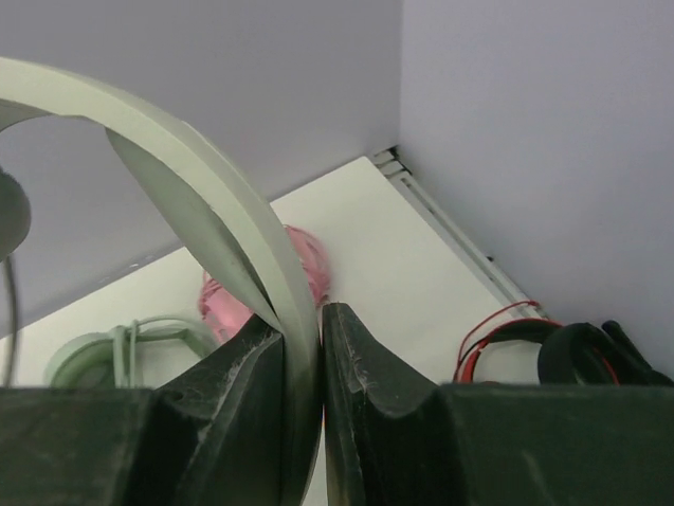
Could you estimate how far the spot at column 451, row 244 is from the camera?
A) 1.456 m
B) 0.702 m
B) 0.702 m

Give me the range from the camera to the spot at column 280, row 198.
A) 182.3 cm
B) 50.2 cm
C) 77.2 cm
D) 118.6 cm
C) 77.2 cm

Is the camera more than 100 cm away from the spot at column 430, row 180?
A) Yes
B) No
B) No

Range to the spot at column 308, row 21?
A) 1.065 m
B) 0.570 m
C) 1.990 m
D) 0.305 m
B) 0.570 m

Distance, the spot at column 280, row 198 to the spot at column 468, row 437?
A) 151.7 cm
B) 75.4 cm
B) 75.4 cm

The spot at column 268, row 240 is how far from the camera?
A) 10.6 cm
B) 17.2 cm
A) 10.6 cm

